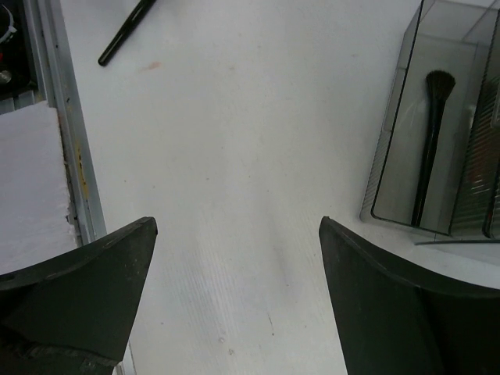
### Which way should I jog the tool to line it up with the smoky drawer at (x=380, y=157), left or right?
Right, that's it.

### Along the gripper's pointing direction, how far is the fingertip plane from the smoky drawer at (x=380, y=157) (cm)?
15.9 cm in the pointing direction.

